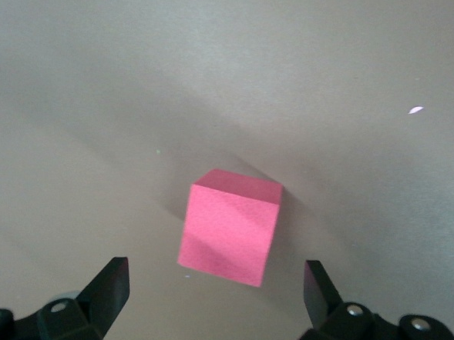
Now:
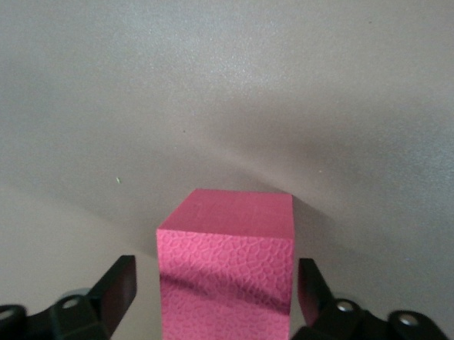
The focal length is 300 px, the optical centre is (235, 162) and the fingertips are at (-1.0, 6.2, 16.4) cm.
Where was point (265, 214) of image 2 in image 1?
[263, 190]
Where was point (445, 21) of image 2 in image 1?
[403, 87]
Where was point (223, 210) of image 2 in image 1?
[234, 183]
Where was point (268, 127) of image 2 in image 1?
[274, 134]
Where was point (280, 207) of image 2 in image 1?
[273, 189]
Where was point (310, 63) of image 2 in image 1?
[311, 96]
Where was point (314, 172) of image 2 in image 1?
[300, 172]
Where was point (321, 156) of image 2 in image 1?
[306, 161]
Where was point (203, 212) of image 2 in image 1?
[221, 181]
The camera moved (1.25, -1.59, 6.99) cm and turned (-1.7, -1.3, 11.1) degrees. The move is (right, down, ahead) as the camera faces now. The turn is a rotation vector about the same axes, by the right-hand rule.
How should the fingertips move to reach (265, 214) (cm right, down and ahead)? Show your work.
Match in image 1: (263, 190)
Lens distortion: small
Corrected for the turn = (263, 190) rotated by (1.7, 1.3, -11.1) degrees = (274, 175)
Disparity in y = 175 - 214 = -39 px
Pixels from centre = 175 - 162 = 13 px
Depth = (focal length × move down - pixels from centre × move ahead) / disparity = (300 × (-1.59) - 13 × 6.99) / (-39) = (-477 - 90.87) / (-39) = -567.87 / (-39) = 14.6 cm
Right of the camera = (x - centre x) × depth / focal length = (265 - 235) × 14.6 / 300 = 1.5 cm
Down from the camera = (y - centre y) × depth / focal length = (214 - 162) × 14.6 / 300 = 2.5 cm
From the fingertips = (right, down, depth) - fingertips = (1.5, 2.5, 14.6) - (-1.0, 6.2, 16.4) = (2.5, -3.7, -1.8) cm
Between the fingers? no
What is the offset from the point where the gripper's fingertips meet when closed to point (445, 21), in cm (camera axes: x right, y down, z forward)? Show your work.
Match in image 1: (403, 87)
Lens distortion: small
Corrected for the turn = (403, 87) rotated by (1.7, 1.3, -11.1) degrees = (395, 44)
Disparity in x = 395 - 445 = -50 px
Pixels from centre = 395 - 235 = 160 px
Depth = (focal length × move right - pixels from centre × move ahead) / disparity = (300 × 1.25 - 160 × 6.99) / (-50) = (375 - 1118.4) / (-50) = -743.4 / (-50) = 14.9 cm
Right of the camera = (x - centre x) × depth / focal length = (445 - 235) × 14.9 / 300 = 10.4 cm
Down from the camera = (y - centre y) × depth / focal length = (21 - 162) × 14.9 / 300 = -7.0 cm
From the fingertips = (right, down, depth) - fingertips = (10.4, -7.0, 14.9) - (-1.0, 6.2, 16.4) = (11.4, -13.2, -1.5) cm
Between the fingers? no
